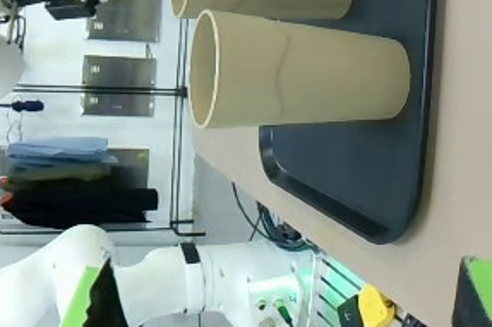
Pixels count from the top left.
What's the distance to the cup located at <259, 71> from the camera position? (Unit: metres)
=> 0.420
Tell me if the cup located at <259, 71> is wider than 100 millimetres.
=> nope
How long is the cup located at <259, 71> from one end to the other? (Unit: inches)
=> 6.7
